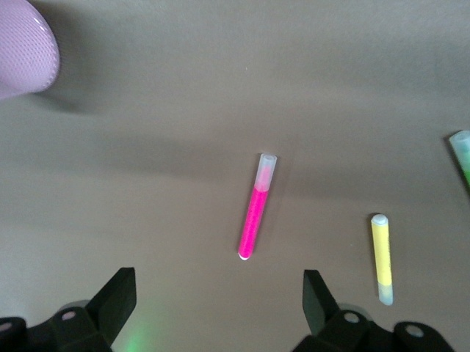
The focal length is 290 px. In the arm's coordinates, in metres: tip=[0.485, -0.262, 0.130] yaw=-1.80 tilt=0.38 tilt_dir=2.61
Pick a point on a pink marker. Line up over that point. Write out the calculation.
Pink marker: pixel (266, 165)
Going straight down, the gripper lands at: (242, 180)
Error right in the picture ~ 0.024 m
Error up in the picture ~ 0.021 m
Picture right, in the arm's axes = (cos(yaw), sin(yaw)) = (cos(-1.80), sin(-1.80)) = (-0.227, -0.974)
Picture up, in the arm's axes = (-sin(yaw), cos(yaw)) = (0.974, -0.227)
Move = error right * picture right + error up * picture up = 0.024 * (-0.227, -0.974) + 0.021 * (0.974, -0.227) = (0.015, -0.028) m
Target = tip + move = (0.485, -0.262) + (0.015, -0.028) = (0.500, -0.290) m
Length of the move = sqrt(0.015**2 + (-0.028)**2) = 0.032 m
Lined up already (within 0.02 m)? 0.032 >= 0.02, so no
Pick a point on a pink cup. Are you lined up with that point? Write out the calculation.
Pink cup: pixel (30, 61)
Going straight down, the gripper lands at: (242, 180)
Error right in the picture ~ -0.175 m
Error up in the picture ~ 0.115 m
Picture right, in the arm's axes = (cos(yaw), sin(yaw)) = (cos(-1.80), sin(-1.80)) = (-0.227, -0.974)
Picture up, in the arm's axes = (-sin(yaw), cos(yaw)) = (0.974, -0.227)
Move = error right * picture right + error up * picture up = -0.175 * (-0.227, -0.974) + 0.115 * (0.974, -0.227) = (0.152, 0.144) m
Target = tip + move = (0.485, -0.262) + (0.152, 0.144) = (0.637, -0.118) m
Length of the move = sqrt(0.152**2 + 0.144**2) = 0.209 m
Lined up (within 0.02 m)? 0.209 >= 0.02, so no
